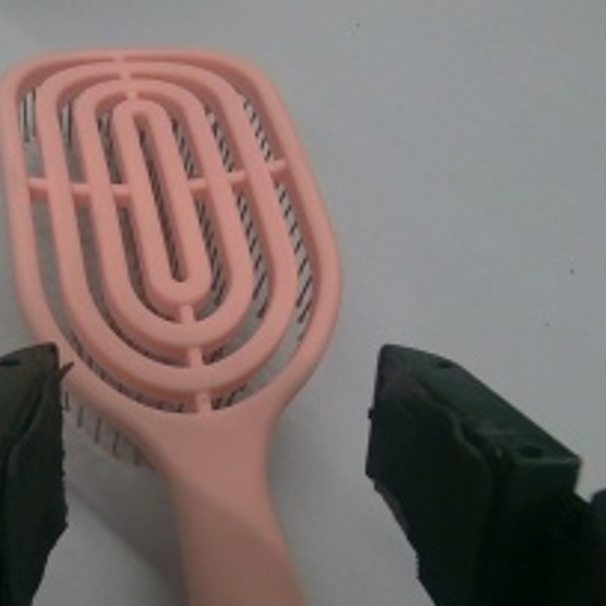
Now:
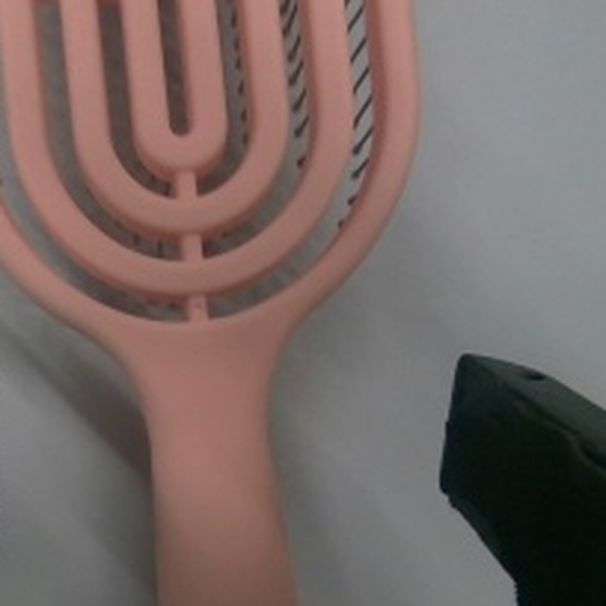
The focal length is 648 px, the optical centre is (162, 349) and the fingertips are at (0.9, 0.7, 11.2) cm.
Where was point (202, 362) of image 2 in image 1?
[212, 440]
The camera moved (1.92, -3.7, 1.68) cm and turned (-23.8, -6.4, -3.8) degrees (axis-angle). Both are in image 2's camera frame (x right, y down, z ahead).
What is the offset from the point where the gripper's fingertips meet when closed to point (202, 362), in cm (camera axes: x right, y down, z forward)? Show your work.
In image 1: (212, 440)
Lens distortion: small
With the camera's turn undone = (212, 440) rotated by (23.8, 6.4, 3.8) degrees = (292, 171)
Shift in y = 171 - 362 = -191 px
Pixels from centre = 171 - 349 = -178 px
Depth = (focal length × move down - pixels from centre × move ahead) / shift = (648 × (-3.7) - (-178) × 1.68) / (-191) = (-2397.6 - (-299.04)) / (-191) = -2098.56 / (-191) = 11.0 cm
Right of the camera = (x - centre x) × depth / focal length = (202 - 162) × 11.0 / 648 = 0.7 cm
Down from the camera = (y - centre y) × depth / focal length = (362 - 349) × 11.0 / 648 = 0.2 cm
Offset = (right, down, depth) - fingertips = (0.7, 0.2, 11.0) - (0.9, 0.7, 11.2) = (-0.2, -0.5, -0.2) cm
If I closed now, would that point be between the fingertips? yes
